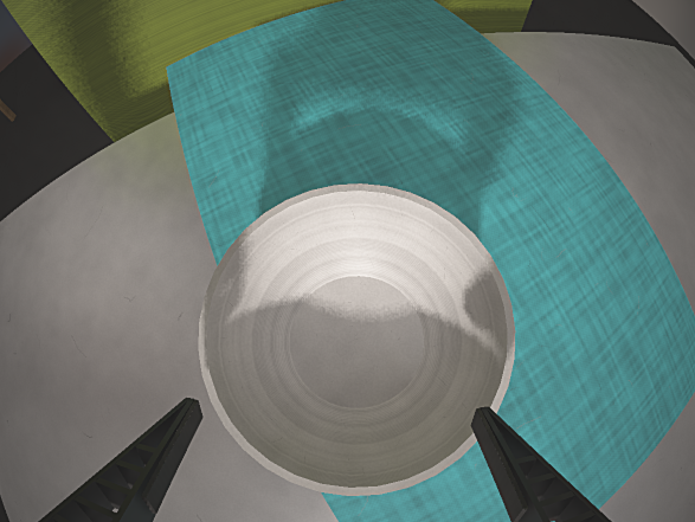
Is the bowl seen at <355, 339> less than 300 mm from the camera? yes
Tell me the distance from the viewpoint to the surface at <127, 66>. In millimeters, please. 376 mm
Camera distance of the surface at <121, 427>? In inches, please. 4.7 in
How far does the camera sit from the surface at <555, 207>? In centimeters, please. 14.9 cm
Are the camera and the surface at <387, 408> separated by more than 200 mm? no
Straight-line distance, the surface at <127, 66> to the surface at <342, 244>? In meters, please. 0.530 m
